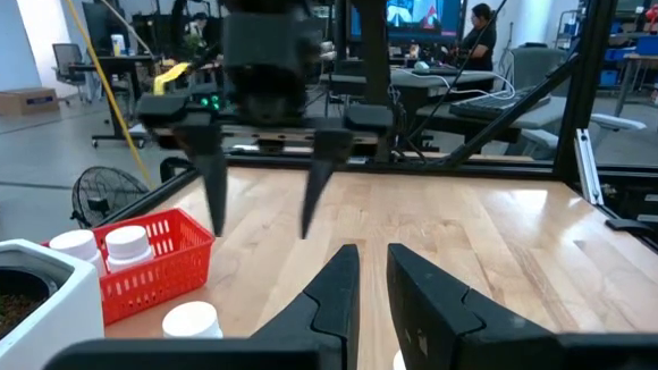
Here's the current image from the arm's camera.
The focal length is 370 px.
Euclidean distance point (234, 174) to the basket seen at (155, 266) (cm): 42
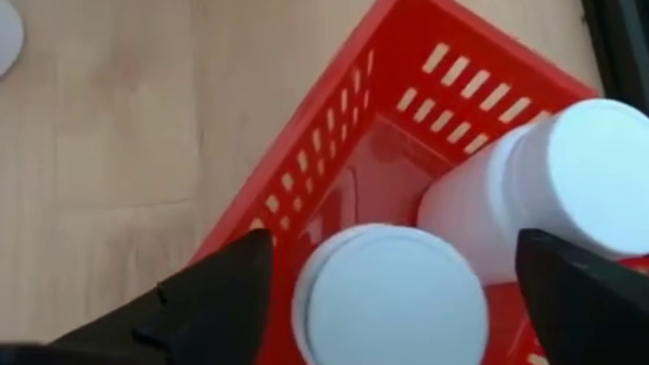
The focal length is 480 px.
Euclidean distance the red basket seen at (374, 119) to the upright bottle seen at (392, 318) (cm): 9
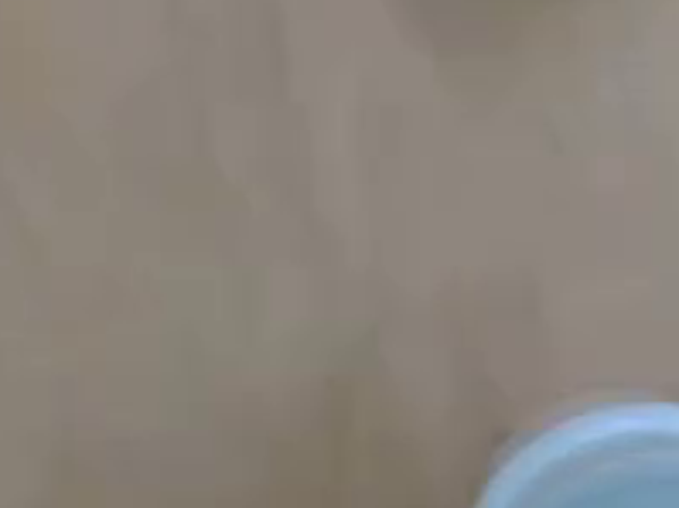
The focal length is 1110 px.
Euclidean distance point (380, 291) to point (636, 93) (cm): 5
